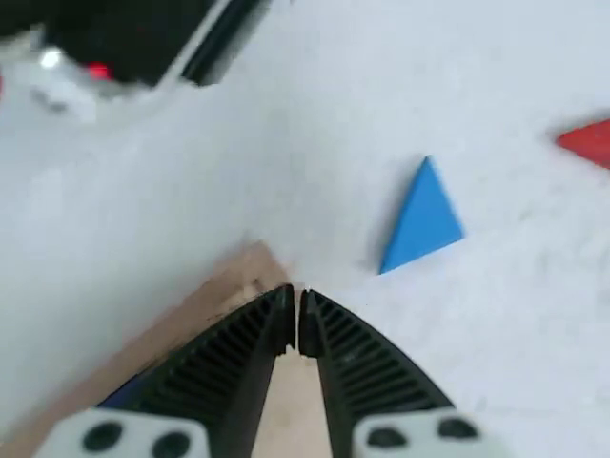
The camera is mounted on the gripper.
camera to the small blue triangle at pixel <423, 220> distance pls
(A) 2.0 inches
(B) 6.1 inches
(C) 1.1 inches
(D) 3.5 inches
(B)
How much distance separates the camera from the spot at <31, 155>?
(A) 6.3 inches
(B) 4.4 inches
(A)
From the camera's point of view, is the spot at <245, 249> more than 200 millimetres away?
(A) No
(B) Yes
(A)
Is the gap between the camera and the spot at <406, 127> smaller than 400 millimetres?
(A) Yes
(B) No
(A)
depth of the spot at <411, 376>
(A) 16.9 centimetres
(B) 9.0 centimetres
(B)
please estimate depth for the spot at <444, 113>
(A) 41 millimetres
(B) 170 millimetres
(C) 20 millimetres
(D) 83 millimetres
(B)
